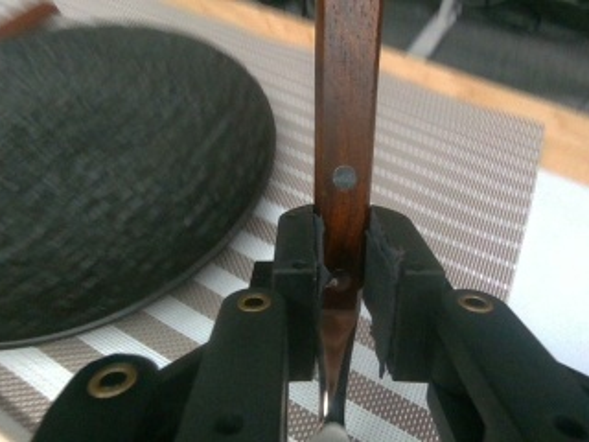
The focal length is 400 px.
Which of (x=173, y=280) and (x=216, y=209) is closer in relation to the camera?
(x=173, y=280)

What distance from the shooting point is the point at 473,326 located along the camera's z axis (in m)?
0.064

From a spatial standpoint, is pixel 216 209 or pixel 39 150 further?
pixel 39 150

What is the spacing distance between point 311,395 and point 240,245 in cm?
7.5

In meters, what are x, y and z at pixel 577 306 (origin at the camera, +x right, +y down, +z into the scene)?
(0.131, 0.040, 0.182)

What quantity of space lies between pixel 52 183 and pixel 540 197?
25.9 cm

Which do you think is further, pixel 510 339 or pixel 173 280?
pixel 173 280

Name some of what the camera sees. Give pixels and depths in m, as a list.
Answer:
- reddish wooden handle [348,111]: 0.083 m

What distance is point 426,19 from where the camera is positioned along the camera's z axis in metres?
1.495

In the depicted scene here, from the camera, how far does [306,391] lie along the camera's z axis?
0.520 feet

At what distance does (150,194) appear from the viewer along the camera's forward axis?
0.652 feet

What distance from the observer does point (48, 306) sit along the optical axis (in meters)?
0.157

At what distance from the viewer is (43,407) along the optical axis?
0.152 metres

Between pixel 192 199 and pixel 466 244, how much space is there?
0.138 m

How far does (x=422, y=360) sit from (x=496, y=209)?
16.2cm

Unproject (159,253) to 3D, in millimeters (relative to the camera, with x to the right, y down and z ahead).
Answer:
(-58, 14, 174)

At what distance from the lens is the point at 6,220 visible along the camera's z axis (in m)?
0.189

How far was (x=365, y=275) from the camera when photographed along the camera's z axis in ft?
0.312
